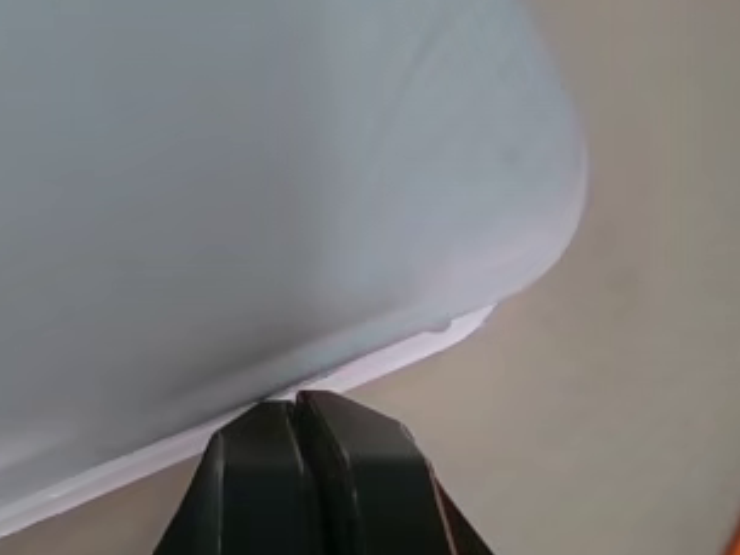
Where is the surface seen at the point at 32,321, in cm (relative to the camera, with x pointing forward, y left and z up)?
(8.3, 3.0, -0.4)

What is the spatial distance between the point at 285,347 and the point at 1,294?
0.03m

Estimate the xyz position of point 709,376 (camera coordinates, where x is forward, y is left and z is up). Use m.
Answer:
(0.129, -0.043, -0.013)

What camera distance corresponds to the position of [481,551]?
0.231 ft

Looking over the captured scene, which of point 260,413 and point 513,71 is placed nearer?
point 260,413

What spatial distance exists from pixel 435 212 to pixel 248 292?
0.067ft

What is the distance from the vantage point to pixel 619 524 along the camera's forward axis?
0.12 meters

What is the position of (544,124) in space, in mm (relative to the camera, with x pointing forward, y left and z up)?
(102, -17, 15)

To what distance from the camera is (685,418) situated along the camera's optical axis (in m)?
0.13

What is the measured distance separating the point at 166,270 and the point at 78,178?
12mm

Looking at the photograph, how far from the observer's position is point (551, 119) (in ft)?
0.34

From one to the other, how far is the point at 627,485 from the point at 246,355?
58mm

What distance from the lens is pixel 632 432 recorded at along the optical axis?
0.12m

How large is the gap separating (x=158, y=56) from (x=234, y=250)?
0.069 feet

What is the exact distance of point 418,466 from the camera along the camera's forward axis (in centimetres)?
7.4

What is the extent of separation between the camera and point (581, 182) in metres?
0.10

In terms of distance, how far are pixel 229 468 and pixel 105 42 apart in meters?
0.04

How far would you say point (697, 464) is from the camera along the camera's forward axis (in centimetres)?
12.5

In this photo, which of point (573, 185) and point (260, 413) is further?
point (573, 185)

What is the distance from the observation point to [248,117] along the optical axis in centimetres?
9.4
